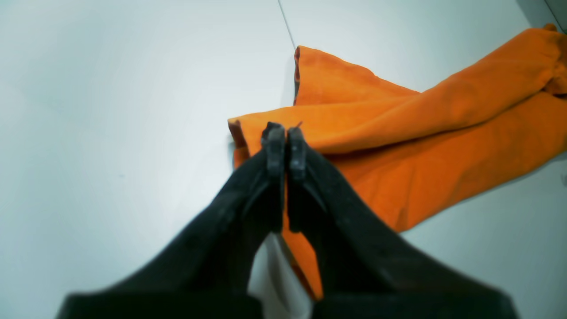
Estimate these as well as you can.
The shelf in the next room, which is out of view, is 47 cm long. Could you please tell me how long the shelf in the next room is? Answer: 47 cm
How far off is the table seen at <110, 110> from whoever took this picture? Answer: 0.178 metres.
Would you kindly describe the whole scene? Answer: A piece of bright orange cloth lies folded and crumpled on a pale surface, stretching towards the upper right. Dark gripper fingers come in from the bottom and meet at a point over the cloth. A thin dark line runs across the surface near the top, and the left side is mostly bare.
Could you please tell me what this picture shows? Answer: It shows a dark gripper reaching towards a crumpled piece of orange fabric on a pale, smooth surface.
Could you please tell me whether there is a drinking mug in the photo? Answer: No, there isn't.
